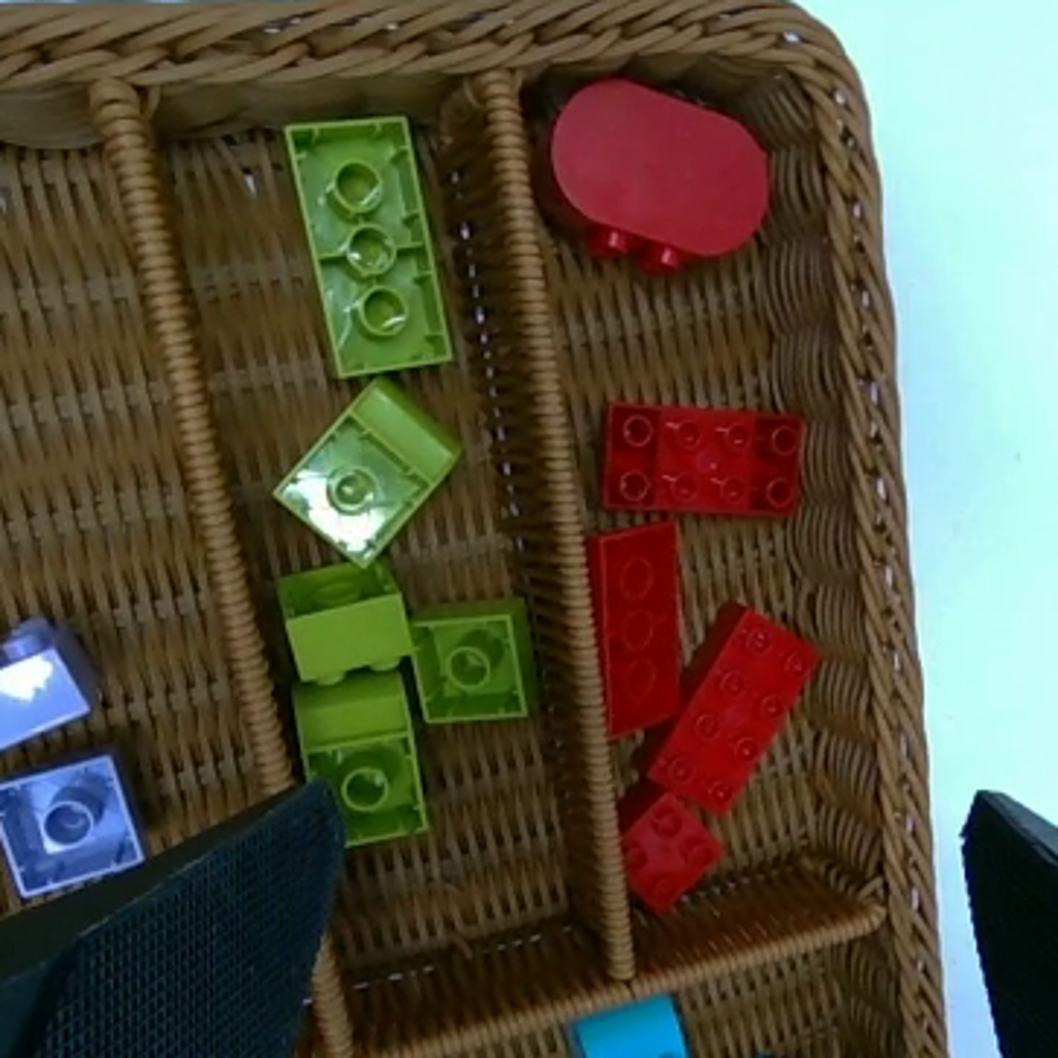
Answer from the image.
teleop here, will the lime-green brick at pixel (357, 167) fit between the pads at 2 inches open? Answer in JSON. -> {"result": true}
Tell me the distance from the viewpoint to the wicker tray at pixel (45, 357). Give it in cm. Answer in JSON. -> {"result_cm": 30.1}
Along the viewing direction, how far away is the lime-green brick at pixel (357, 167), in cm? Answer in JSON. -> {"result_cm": 30.1}
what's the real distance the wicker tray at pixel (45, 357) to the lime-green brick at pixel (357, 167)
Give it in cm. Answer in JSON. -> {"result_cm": 9.7}
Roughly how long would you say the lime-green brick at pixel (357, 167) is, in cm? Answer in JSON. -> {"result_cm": 6.3}
